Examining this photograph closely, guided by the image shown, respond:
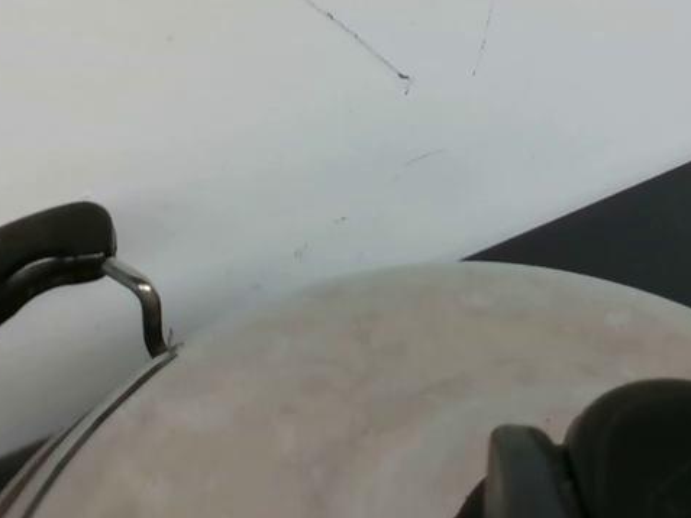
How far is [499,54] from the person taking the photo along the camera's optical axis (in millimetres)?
380

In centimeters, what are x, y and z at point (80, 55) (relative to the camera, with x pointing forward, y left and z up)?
(27.5, 8.2, 6.3)

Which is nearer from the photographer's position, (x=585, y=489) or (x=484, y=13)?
(x=585, y=489)

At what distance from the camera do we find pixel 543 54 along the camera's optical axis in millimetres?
398

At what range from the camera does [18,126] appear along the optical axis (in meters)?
0.277

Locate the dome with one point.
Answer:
(320, 436)

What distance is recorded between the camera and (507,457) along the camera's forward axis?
0.101 meters

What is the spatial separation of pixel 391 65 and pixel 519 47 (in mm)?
70

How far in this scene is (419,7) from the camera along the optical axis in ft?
1.115

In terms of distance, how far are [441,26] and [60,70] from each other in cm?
15.2

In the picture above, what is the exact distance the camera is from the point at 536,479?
9.4 centimetres

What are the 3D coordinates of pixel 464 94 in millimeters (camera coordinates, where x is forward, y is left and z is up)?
(383, -52, 72)

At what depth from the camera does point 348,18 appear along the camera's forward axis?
1.060 feet

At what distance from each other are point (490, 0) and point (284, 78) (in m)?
0.097

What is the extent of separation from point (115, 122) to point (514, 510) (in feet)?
0.779

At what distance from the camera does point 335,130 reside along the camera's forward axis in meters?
0.352

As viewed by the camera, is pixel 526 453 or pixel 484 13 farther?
pixel 484 13

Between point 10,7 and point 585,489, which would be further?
point 10,7
